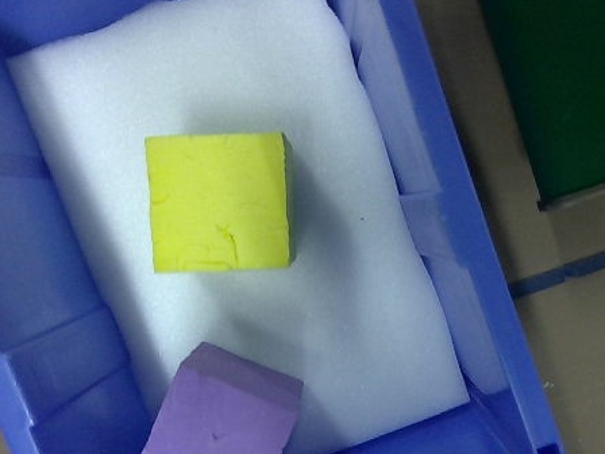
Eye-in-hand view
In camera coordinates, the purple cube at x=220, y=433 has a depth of 11.2 inches.
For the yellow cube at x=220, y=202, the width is 2.4 inches.
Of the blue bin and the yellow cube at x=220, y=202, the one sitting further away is the blue bin.
